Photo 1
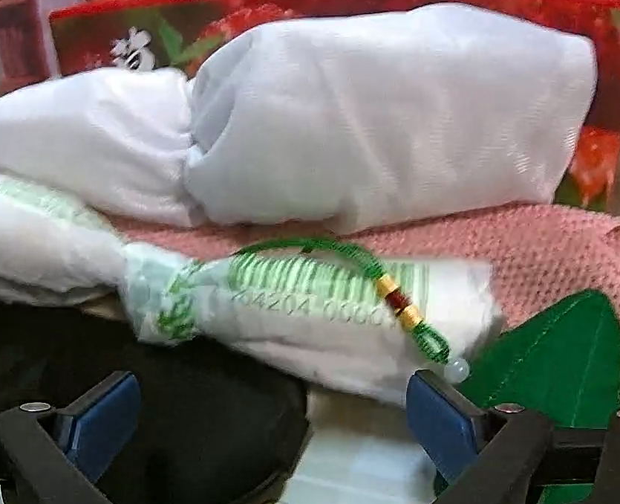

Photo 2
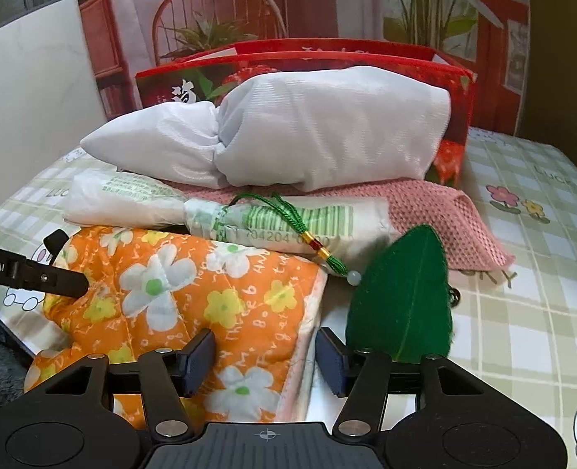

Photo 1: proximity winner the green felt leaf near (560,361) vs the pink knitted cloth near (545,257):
green felt leaf
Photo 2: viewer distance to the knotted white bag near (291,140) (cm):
17.5
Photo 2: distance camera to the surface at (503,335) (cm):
16.0
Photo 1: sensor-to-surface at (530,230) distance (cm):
20.2
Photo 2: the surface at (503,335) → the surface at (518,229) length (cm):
13.8
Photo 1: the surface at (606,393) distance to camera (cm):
12.2
